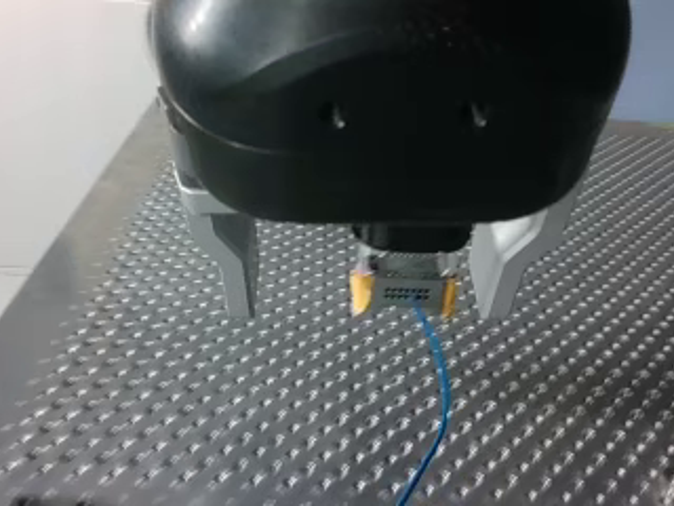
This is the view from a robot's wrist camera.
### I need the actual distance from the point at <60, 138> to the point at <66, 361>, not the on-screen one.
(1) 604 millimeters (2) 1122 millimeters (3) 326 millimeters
(2) 1122 millimeters

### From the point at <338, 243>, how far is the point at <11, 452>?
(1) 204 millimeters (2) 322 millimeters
(2) 322 millimeters

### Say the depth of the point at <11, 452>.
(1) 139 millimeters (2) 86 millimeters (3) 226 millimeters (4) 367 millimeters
(4) 367 millimeters

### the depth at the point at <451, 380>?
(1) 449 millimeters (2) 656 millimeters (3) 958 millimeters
(1) 449 millimeters

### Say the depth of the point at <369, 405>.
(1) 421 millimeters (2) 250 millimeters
(1) 421 millimeters

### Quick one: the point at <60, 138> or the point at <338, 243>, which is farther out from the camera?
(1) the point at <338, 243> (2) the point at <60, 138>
(2) the point at <60, 138>

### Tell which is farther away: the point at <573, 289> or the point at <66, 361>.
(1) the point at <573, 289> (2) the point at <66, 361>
(1) the point at <573, 289>

